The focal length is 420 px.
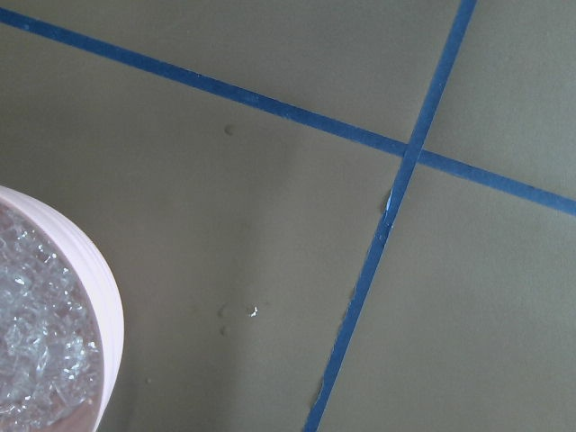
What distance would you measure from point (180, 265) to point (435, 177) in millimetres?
196

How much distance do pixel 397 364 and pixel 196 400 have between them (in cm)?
15.6

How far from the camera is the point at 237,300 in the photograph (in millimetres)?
311

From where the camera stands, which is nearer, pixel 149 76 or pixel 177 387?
pixel 149 76

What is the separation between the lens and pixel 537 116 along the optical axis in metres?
0.29

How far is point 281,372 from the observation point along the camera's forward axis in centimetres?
31.6

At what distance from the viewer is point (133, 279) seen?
31.2cm

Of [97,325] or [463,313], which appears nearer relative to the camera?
[97,325]

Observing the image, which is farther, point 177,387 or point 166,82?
point 177,387

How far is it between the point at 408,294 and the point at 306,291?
0.07m

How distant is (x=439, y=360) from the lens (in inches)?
12.26

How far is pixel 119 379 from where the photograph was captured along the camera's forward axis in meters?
0.32

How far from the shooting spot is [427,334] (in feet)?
1.02

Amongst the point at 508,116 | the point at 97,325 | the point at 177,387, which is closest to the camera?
the point at 97,325

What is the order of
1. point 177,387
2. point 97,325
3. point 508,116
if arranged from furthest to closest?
1. point 177,387
2. point 508,116
3. point 97,325

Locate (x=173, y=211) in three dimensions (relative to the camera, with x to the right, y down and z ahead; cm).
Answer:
(-8.5, -0.3, 30.6)

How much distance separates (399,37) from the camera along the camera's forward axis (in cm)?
28.8

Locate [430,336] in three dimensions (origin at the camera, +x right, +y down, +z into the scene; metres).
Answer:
(0.105, 0.090, 0.310)

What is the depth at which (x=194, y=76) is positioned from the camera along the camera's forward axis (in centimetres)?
29.5

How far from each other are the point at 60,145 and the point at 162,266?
0.378ft

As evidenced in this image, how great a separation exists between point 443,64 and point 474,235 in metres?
0.12

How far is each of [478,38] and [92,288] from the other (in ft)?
0.96

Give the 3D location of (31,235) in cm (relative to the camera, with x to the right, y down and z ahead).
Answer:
(-16.5, 1.3, 26.6)
